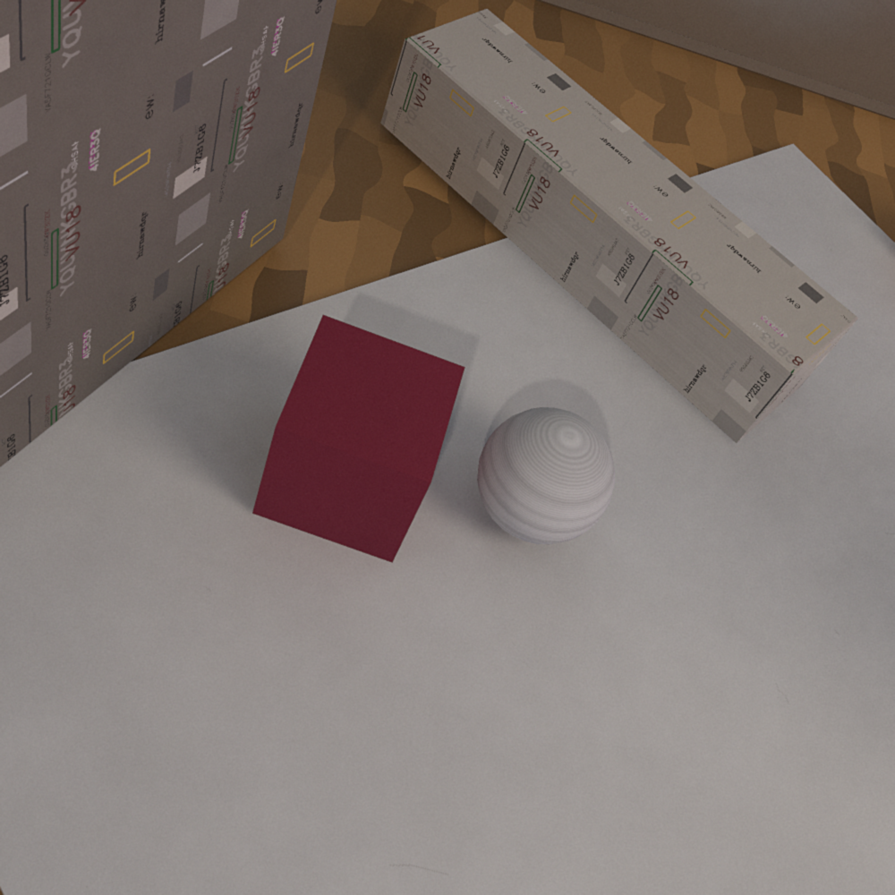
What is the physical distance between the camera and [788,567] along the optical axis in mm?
387

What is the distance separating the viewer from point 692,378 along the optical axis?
41.3 cm

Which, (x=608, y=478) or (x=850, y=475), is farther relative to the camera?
(x=850, y=475)

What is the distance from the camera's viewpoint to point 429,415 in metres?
0.323

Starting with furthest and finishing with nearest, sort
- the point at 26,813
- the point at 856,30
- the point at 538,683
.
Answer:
the point at 856,30, the point at 538,683, the point at 26,813

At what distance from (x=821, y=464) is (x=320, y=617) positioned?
204 millimetres

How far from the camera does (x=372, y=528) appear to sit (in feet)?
1.091

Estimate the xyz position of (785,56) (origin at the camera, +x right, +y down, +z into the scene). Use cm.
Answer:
(16.8, -19.4, 56.1)

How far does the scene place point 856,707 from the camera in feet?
1.185

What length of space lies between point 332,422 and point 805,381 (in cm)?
21.9

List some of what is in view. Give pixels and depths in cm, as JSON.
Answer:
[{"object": "cube", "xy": [358, 439], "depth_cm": 31.1}]

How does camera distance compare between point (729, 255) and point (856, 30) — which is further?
point (856, 30)

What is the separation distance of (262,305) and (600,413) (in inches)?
4.94

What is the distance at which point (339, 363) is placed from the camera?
32.5 centimetres

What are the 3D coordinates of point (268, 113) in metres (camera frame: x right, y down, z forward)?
(-0.054, -0.100, 0.338)

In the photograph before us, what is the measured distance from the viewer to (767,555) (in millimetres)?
388

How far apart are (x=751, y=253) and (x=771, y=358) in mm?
49

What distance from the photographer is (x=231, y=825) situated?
28.6 cm
